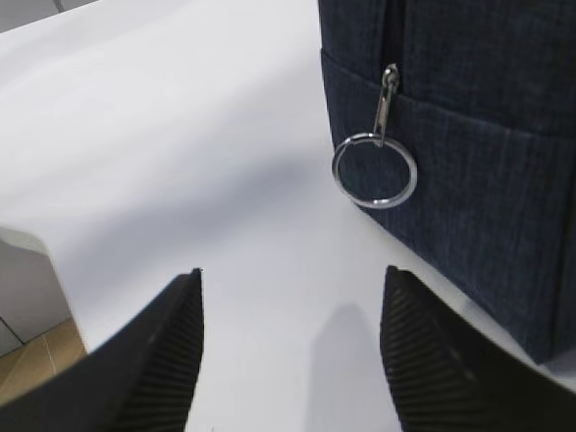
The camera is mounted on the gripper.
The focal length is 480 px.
Q1. Distance from camera: which is greater, pixel (115, 155) or pixel (179, 403)?
A1. It would be pixel (115, 155).

Q2. What is the depth value of pixel (391, 307)?
A2. 110 mm.

Q3. Pixel (539, 227) — depth?
A3. 146 mm or so.

Q4. Q: distance between pixel (179, 403) and pixel (369, 363)?
A4. It comes to 108 mm.

Q5. If I'm looking through this camera, how far away is pixel (369, 363)?
A5. Its depth is about 193 mm.

